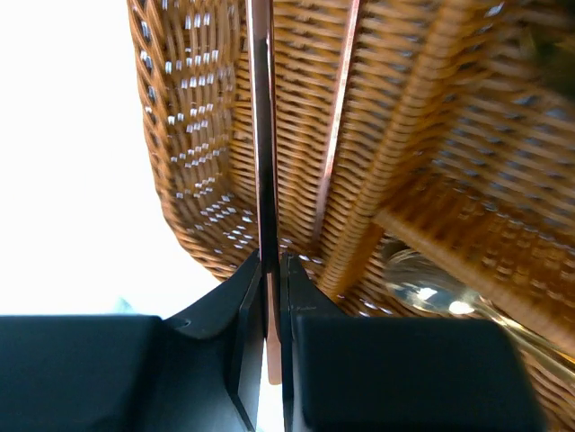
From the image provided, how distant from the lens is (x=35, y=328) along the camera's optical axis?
3.3cm

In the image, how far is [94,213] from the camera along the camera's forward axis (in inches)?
19.28

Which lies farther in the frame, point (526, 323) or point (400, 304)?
point (400, 304)

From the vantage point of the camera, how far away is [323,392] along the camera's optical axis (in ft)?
0.097

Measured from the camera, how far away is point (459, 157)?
14.6 centimetres

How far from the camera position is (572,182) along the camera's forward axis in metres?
0.126

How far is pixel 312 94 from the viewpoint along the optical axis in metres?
0.179

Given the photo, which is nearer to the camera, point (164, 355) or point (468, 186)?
point (164, 355)

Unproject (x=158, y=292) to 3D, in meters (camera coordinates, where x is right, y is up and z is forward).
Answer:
(-0.181, -0.103, 0.493)

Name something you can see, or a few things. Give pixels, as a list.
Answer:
- thin reddish-brown chopstick (261,135)

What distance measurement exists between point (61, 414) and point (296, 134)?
0.183m

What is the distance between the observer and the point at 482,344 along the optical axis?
0.032 metres

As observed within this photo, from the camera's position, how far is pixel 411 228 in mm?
124

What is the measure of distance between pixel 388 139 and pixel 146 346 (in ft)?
0.314

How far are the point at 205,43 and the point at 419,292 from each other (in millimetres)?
161

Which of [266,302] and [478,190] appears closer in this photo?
[266,302]

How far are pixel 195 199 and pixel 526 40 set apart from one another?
184 mm

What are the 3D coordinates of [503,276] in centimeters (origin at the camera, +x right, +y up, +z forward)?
(7.2, -1.9, 11.6)
